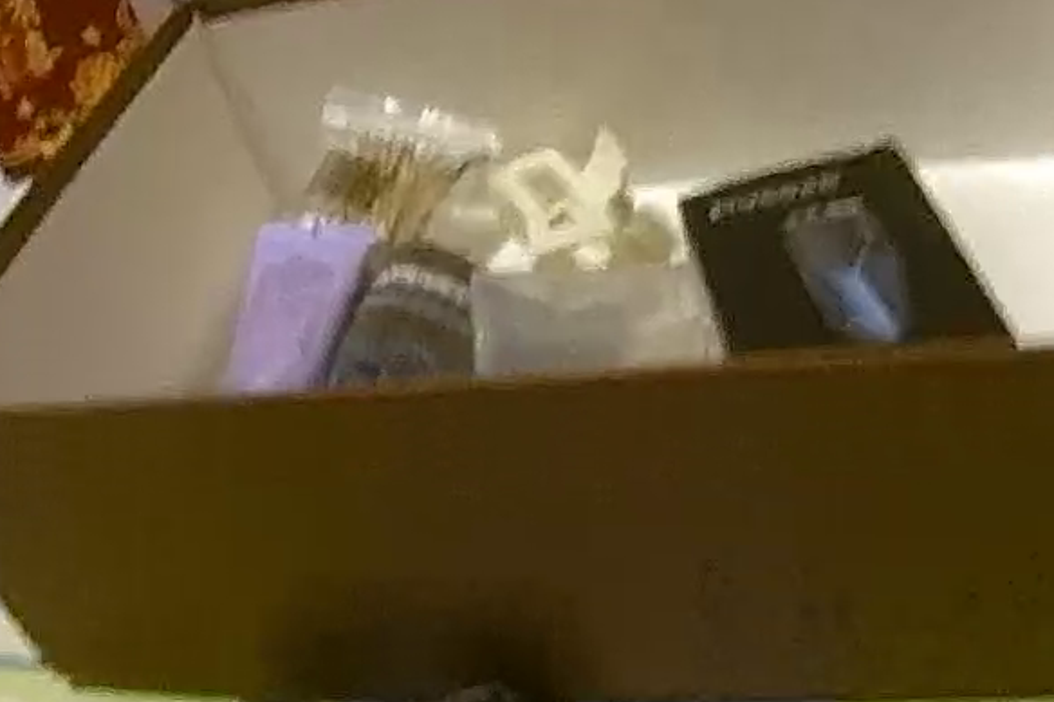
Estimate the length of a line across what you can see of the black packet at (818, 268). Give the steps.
True size: about 7.6 cm
Edge pixels: (710, 293), (953, 239)
Size in the image = sqrt((953 - 710)^2 + (293 - 239)^2) = 249 px
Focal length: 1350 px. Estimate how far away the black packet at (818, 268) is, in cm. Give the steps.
Distance from the camera = focal length * true size / size in the image = 1350 * 7.6 / 249 = 41.2 cm
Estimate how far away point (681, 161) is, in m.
0.513
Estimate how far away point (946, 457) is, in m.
0.274
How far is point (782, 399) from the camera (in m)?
0.269
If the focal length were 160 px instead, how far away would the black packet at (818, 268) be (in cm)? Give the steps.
Distance from the camera = focal length * true size / size in the image = 160 * 7.6 / 249 = 4.9 cm
